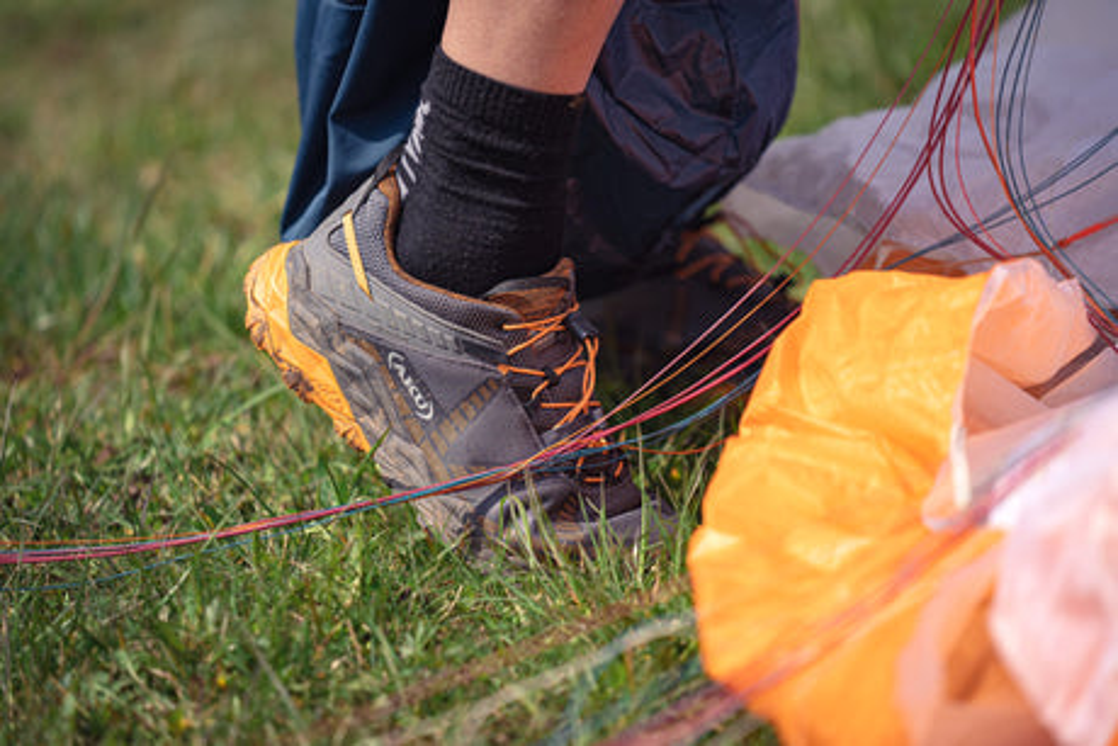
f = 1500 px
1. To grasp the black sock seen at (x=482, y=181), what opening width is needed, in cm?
9.0 cm
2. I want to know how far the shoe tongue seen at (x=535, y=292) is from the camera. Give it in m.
0.826 m
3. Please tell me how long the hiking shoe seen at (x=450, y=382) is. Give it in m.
0.265 m
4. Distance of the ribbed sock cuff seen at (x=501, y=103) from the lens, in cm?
78.6 cm
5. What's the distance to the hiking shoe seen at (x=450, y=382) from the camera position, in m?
0.826 m
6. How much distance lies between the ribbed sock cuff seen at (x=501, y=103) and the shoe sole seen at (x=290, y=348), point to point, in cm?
19.7 cm
